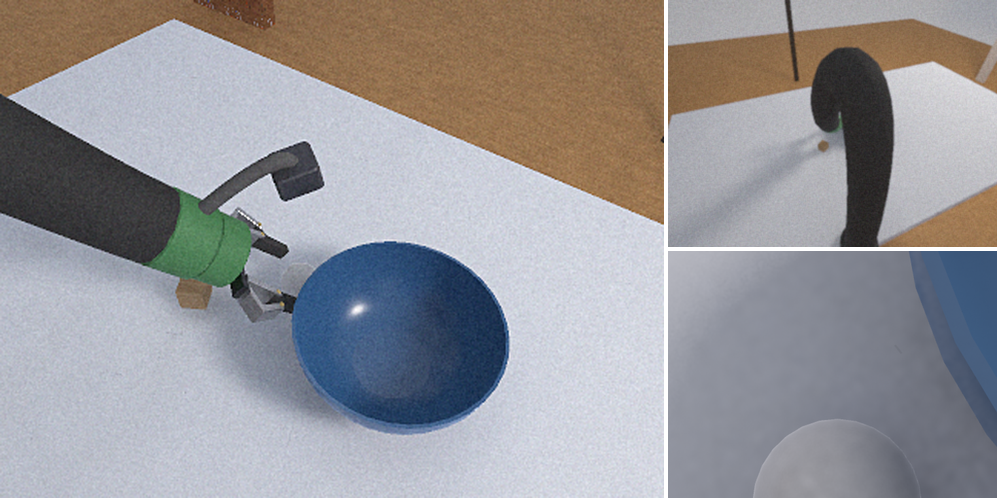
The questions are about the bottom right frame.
(1) Depth of the spot at (863, 378) minus depth of the ball near (837, 480)?
Solution: ~48mm.
(2) what depth is the spot at (681, 359) at
Solution: ~161mm.
(3) What depth would a depth sensor at the camera report for the spot at (812, 253)?
Solution: ~170mm.
(4) Based on this photo, what's the distance between the ball near (837, 480) and the spot at (681, 359)?
Solution: ~74mm.
(5) The spot at (882, 279): less than 200mm from camera?
Solution: Yes.
